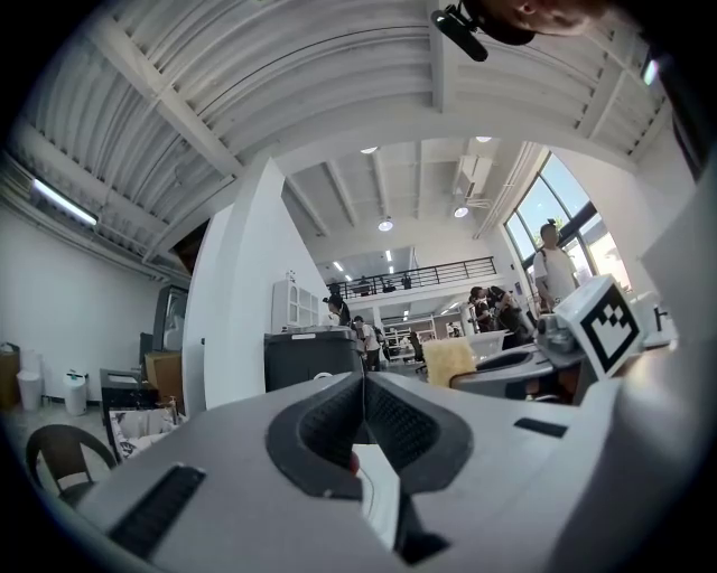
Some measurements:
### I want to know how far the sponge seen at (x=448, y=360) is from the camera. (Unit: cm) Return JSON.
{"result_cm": 15.7}

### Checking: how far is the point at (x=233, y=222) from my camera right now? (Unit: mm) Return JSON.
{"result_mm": 883}

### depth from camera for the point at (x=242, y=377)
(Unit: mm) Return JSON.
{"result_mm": 651}

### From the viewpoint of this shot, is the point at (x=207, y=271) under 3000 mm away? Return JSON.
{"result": true}

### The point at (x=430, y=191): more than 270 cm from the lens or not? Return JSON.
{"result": true}

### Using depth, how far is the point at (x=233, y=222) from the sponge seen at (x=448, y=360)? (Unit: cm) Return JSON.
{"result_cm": 124.6}

